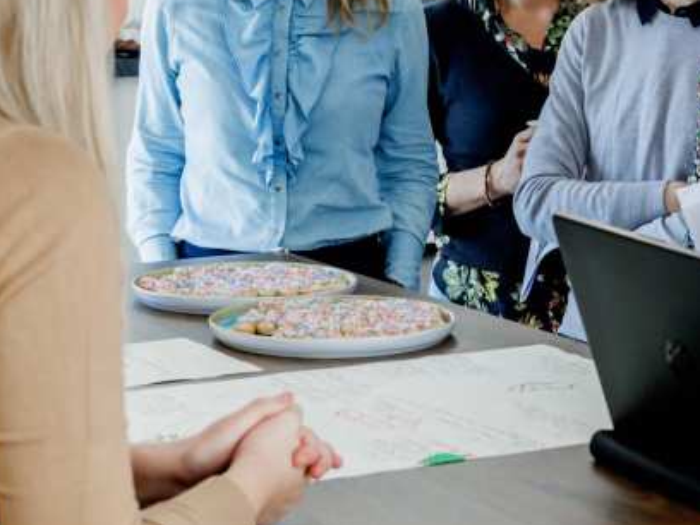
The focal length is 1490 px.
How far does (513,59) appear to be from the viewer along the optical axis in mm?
2696

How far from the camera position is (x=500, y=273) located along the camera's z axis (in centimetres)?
265

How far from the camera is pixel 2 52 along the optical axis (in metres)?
1.08

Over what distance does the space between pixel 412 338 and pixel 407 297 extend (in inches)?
11.8

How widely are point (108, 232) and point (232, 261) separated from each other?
54.7 inches

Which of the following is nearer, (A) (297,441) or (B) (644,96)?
(A) (297,441)

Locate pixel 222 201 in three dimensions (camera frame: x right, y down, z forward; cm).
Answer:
(-23, -11, 264)

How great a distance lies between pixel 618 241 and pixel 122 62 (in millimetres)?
4556

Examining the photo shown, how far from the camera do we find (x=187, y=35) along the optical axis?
2632 mm

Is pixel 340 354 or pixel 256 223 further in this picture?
pixel 256 223

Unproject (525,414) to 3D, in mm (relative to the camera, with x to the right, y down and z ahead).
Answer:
(188, 162, 1619)

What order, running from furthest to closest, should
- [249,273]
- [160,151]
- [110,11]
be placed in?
[160,151], [249,273], [110,11]

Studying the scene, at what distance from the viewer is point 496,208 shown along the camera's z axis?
2.67 m

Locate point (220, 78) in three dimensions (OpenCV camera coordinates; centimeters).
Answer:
(-23, -33, 262)

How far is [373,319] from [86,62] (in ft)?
2.93

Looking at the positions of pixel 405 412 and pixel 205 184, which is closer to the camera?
pixel 405 412

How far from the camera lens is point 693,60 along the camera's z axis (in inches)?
90.1

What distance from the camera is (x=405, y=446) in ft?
4.92

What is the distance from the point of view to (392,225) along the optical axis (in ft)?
8.81

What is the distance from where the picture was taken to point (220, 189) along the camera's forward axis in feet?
8.64

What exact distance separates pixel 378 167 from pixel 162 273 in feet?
1.89

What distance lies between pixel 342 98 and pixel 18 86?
1.56 m

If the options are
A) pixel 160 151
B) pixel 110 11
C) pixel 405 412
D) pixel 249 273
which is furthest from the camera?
pixel 160 151
